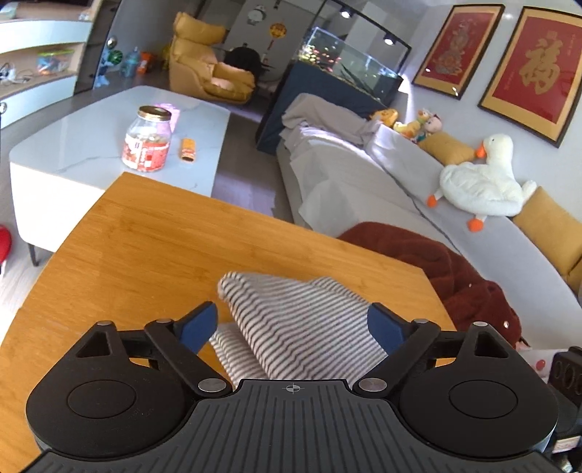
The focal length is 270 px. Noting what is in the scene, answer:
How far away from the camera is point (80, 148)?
20.59 inches

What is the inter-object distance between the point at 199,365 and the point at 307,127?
75.13 inches

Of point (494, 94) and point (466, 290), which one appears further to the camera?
point (494, 94)

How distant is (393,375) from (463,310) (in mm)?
525

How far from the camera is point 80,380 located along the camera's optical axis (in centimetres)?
4.9

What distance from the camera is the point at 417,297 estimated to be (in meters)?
0.437

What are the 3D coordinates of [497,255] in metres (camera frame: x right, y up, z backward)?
(0.867, -0.062, -0.909)

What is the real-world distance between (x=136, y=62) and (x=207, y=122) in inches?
125.30

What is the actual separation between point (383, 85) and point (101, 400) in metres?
2.784

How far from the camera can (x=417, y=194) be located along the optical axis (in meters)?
1.419

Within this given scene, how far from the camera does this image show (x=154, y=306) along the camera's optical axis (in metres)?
0.216

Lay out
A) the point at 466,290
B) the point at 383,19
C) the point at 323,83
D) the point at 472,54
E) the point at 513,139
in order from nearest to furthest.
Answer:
the point at 466,290, the point at 513,139, the point at 472,54, the point at 323,83, the point at 383,19

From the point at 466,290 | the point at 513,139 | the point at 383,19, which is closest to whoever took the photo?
the point at 466,290

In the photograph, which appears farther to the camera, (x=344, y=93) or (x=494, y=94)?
(x=344, y=93)

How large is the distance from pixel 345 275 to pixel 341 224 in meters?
0.568

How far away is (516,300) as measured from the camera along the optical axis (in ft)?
2.547

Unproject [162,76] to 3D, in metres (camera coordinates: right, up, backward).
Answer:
(-2.024, 2.566, -3.354)

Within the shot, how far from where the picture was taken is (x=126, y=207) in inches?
11.50

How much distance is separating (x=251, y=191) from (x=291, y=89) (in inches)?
41.77

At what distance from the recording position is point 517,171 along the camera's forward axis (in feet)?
3.436

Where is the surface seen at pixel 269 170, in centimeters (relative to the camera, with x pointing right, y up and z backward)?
(-16.8, 53.8, -203.7)

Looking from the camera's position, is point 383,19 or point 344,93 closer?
point 344,93

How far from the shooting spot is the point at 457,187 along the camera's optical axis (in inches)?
43.69
